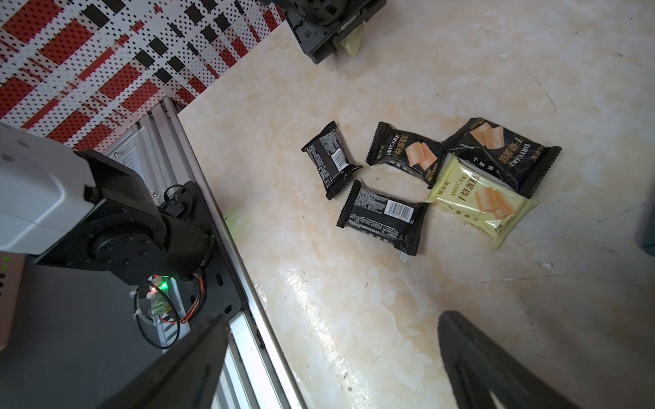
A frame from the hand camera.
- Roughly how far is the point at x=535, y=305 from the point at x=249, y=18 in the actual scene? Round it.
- approximately 58cm
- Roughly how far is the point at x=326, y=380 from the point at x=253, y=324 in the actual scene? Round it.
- approximately 10cm
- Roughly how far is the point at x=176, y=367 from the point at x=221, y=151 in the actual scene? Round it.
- approximately 33cm
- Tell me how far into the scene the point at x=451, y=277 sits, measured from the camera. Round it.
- approximately 22cm
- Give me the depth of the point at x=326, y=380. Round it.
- approximately 22cm
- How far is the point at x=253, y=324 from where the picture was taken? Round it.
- approximately 26cm
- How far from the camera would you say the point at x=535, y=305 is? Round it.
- approximately 19cm
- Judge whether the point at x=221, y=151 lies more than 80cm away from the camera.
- no
